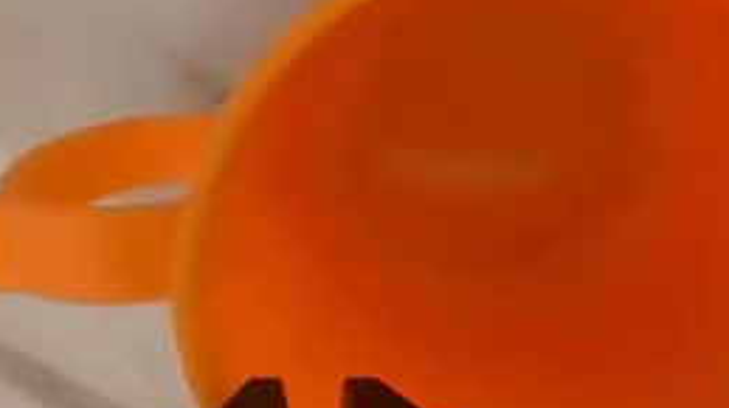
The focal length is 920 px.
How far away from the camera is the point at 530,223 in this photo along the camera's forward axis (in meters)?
0.19

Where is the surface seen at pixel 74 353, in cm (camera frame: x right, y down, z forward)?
(-6.9, 3.5, 21.0)

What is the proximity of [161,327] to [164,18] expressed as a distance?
70mm

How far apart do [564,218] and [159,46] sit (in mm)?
88

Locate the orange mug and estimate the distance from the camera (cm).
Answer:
[615,226], 18.1 cm

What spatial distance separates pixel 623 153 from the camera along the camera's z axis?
0.592ft

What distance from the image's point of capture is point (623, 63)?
17.5 cm

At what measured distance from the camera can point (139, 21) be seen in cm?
18.7

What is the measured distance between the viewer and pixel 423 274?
184 millimetres

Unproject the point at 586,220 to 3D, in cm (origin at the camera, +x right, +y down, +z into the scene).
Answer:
(4.2, 0.4, 18.4)

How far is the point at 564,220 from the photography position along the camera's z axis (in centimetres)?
18.5

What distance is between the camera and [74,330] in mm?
208

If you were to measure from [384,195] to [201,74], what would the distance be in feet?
0.15

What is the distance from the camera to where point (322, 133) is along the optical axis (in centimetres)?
17.9
